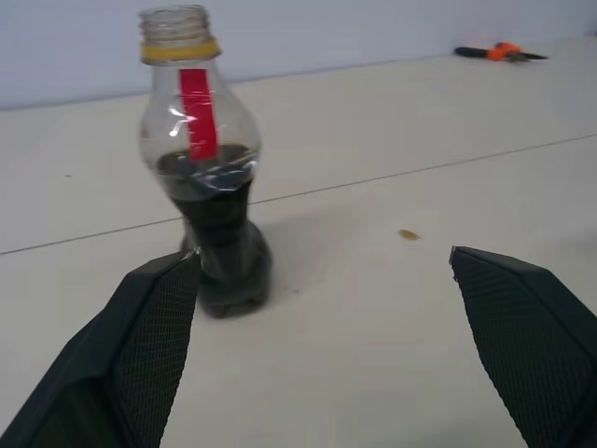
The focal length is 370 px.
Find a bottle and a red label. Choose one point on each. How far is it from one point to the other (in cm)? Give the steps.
Bottle: at (200, 144), depth ≈ 15.1 cm
Red label: at (196, 97), depth ≈ 14.8 cm
Difference across the image ≈ 1.8 cm
Depth difference = 15.1 − 14.8 = 0.3 cm
Total distance = √(difference across the image² + depth difference²) = √(1.8² + 0.3²) = 1.8 cm
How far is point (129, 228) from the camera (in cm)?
30.6
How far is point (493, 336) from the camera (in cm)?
8.3
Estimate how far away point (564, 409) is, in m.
0.062
